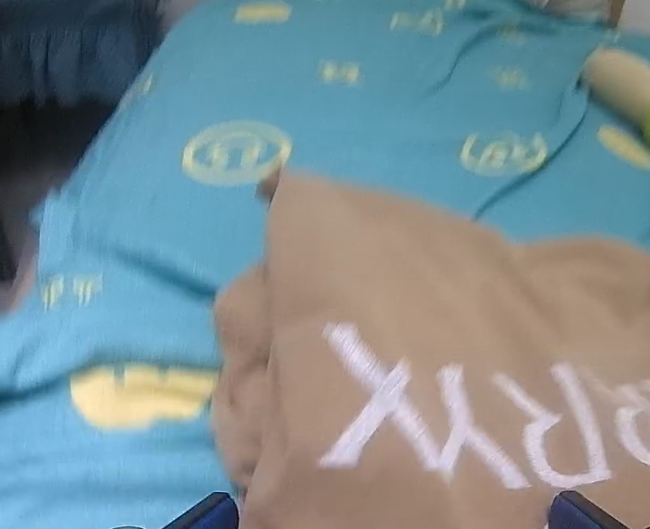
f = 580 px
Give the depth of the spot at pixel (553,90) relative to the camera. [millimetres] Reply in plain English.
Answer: Along the camera's viewing axis, the spot at pixel (553,90) is 608 millimeters out.
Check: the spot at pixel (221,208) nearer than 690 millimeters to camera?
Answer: yes
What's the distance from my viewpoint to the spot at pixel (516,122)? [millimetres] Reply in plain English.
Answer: The distance between the lens and the spot at pixel (516,122) is 506 millimeters.
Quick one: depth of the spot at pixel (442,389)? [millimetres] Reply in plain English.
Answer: From the lens, the spot at pixel (442,389) is about 165 millimeters away.
